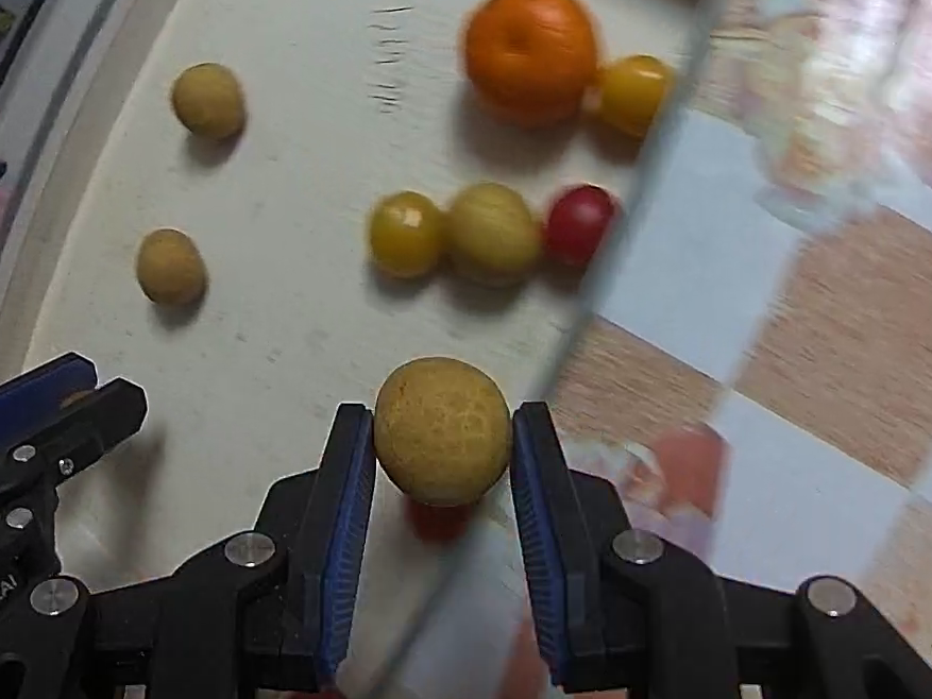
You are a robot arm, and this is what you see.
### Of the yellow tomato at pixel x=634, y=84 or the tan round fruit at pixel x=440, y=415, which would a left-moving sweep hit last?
the tan round fruit

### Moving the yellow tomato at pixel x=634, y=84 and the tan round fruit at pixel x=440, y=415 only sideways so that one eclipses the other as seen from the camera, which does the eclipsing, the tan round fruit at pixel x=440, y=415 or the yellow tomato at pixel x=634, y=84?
the tan round fruit

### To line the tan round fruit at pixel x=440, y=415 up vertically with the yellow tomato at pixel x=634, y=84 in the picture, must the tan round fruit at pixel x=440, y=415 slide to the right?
yes

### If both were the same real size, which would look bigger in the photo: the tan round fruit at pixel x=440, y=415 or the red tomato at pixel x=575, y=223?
the tan round fruit

